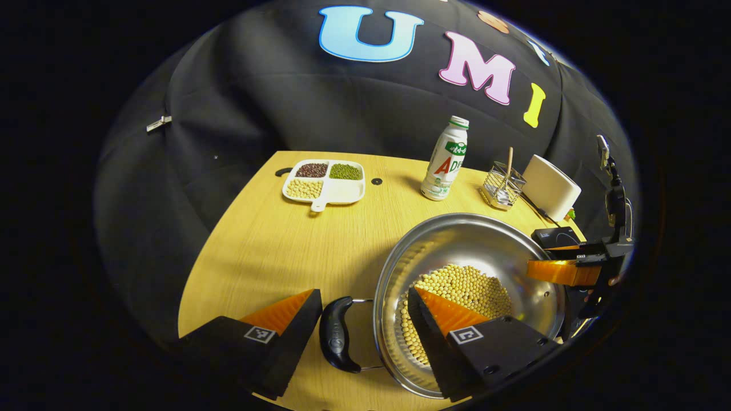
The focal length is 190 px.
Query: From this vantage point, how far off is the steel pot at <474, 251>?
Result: That's 23.2 centimeters.
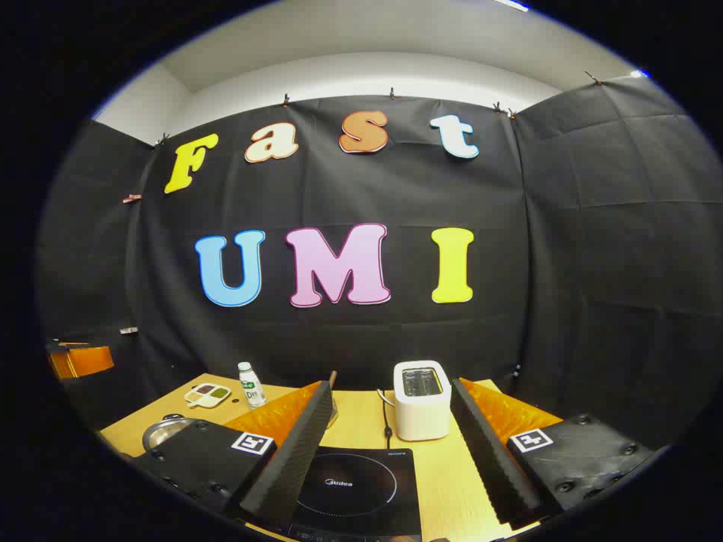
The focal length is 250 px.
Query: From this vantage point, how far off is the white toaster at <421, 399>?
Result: That's 42.2 centimeters.
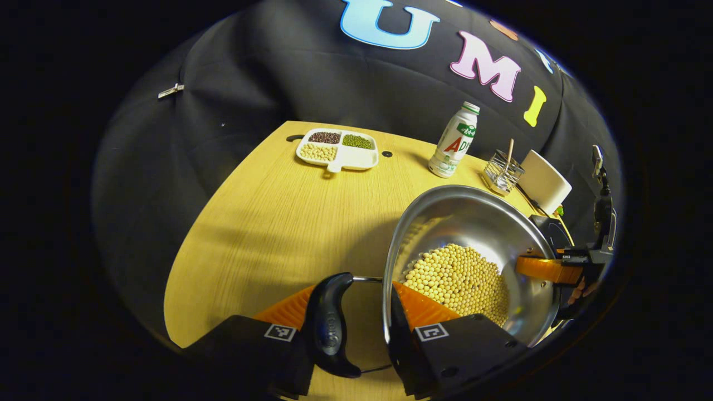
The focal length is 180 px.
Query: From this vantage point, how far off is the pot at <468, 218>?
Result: That's 20.4 centimeters.
